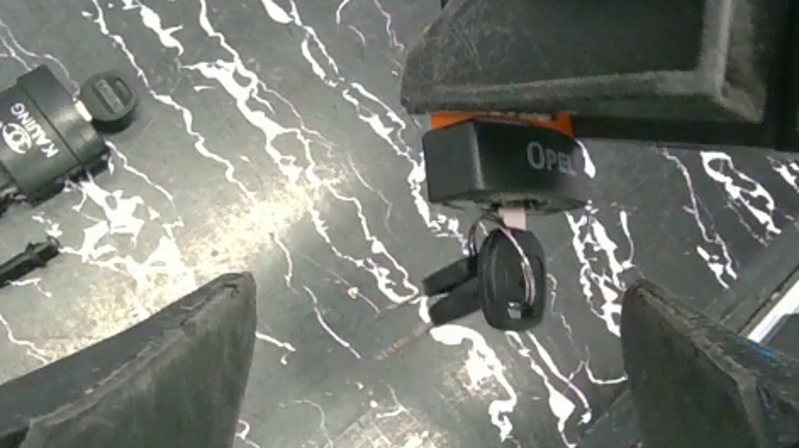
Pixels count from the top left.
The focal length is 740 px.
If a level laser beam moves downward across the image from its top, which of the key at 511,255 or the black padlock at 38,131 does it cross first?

The black padlock.

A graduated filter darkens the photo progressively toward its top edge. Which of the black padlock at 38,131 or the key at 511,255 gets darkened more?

The black padlock.

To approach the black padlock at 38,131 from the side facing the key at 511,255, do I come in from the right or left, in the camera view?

Right.

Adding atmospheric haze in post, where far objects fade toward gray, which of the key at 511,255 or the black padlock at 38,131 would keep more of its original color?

The key.

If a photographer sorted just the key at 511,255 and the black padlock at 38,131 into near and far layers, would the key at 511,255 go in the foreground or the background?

The foreground.

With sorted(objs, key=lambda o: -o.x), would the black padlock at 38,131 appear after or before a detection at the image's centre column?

After.

